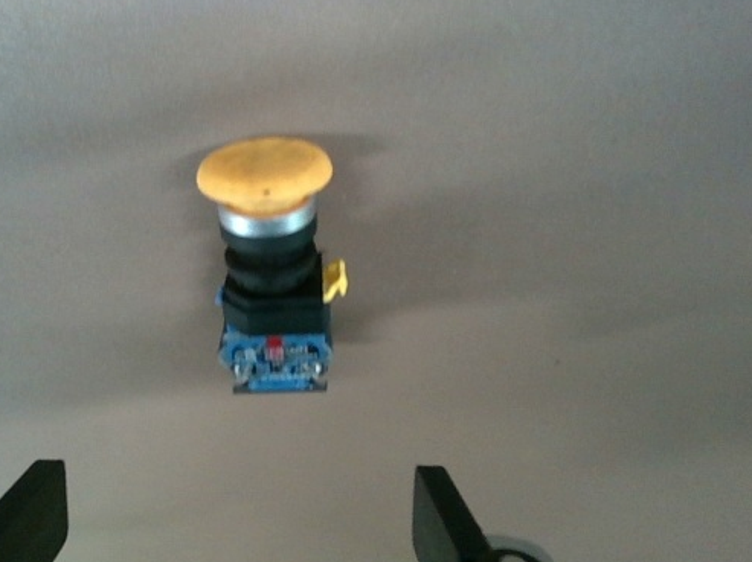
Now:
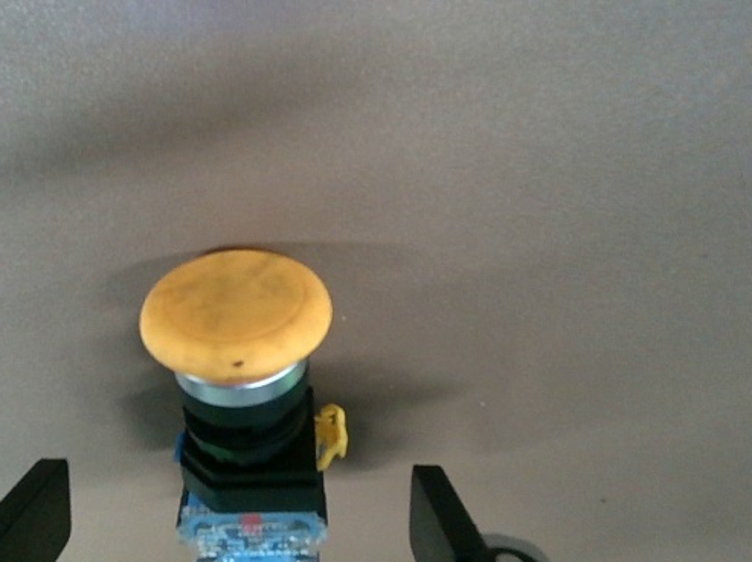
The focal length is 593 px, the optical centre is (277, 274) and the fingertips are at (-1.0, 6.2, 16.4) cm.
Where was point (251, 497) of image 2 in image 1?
[275, 320]
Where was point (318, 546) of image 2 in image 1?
[325, 373]
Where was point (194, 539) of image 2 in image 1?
[232, 363]
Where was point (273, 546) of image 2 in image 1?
[291, 369]
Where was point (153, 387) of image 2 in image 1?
[200, 255]
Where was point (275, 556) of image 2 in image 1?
[293, 380]
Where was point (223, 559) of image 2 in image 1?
[253, 384]
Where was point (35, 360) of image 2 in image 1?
[111, 236]
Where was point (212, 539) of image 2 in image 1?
[245, 363]
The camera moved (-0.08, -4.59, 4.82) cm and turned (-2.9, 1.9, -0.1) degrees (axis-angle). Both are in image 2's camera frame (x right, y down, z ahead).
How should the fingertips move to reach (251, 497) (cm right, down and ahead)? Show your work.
In image 1: (275, 320)
Lens distortion: small
With the camera's turn undone = (275, 320) rotated by (2.9, -1.9, 0.1) degrees = (255, 290)
Shift in y = 290 − 497 = -207 px
Pixels from centre = 290 − 274 = 16 px
Depth = (focal length × move down − pixels from centre × move ahead) / shift = (593 × (-4.59) − 16 × 4.82) / (-207) = (-2721.87 − 77.12) / (-207) = -2798.99 / (-207) = 13.5 cm
Right of the camera = (x − centre x) × depth / focal length = (251 − 277) × 13.5 / 593 = -0.6 cm
Down from the camera = (y − centre y) × depth / focal length = (497 − 274) × 13.5 / 593 = 5.1 cm
Offset = (right, down, depth) − fingertips = (-0.6, 5.1, 13.5) − (-1.0, 6.2, 16.4) = (0.4, -1.1, -2.9) cm
Between the fingers? maybe
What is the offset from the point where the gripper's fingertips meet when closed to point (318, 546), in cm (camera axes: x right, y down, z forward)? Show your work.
In image 1: (325, 373)
Lens distortion: small
With the camera's turn undone = (325, 373) rotated by (2.9, -1.9, 0.1) degrees = (305, 342)
Shift in y = 342 − 546 = -204 px
Pixels from centre = 342 − 274 = 68 px
Depth = (focal length × move down − pixels from centre × move ahead) / shift = (593 × (-4.59) − 68 × 4.82) / (-204) = (-2721.87 − 327.76) / (-204) = -3049.63 / (-204) = 14.9 cm
Right of the camera = (x − centre x) × depth / focal length = (318 − 277) × 14.9 / 593 = 1.0 cm
Down from the camera = (y − centre y) × depth / focal length = (546 − 274) × 14.9 / 593 = 6.8 cm
Offset = (right, down, depth) − fingertips = (1.0, 6.8, 14.9) − (-1.0, 6.2, 16.4) = (2.0, 0.6, -1.5) cm
Between the fingers? maybe
